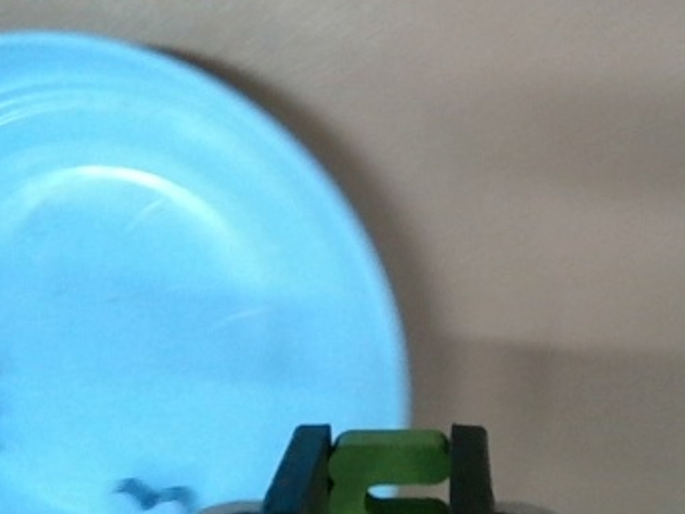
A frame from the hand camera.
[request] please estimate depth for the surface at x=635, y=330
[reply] The camera is 22.4 centimetres from the surface at x=635, y=330.
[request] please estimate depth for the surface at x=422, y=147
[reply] The camera is 22.5 centimetres from the surface at x=422, y=147.
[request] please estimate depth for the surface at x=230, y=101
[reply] The camera is 20.8 centimetres from the surface at x=230, y=101.
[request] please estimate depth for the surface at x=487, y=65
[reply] The camera is 21.6 centimetres from the surface at x=487, y=65.
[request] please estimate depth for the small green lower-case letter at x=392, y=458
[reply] The camera is 14.7 centimetres from the small green lower-case letter at x=392, y=458.
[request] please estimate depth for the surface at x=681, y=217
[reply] The camera is 21.3 centimetres from the surface at x=681, y=217.
